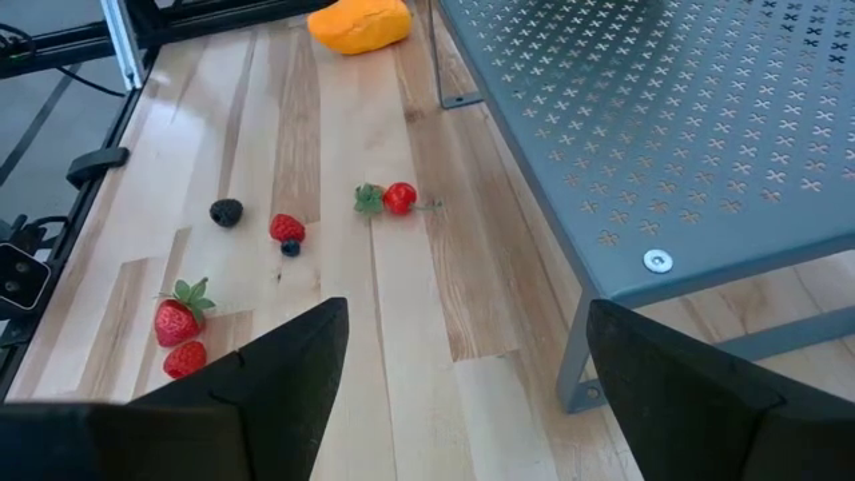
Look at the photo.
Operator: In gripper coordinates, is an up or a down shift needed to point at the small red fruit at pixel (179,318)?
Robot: down
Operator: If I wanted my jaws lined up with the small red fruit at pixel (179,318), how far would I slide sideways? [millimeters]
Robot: left: 183 millimeters
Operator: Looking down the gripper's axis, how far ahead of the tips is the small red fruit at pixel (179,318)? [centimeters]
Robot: 16.5 centimeters
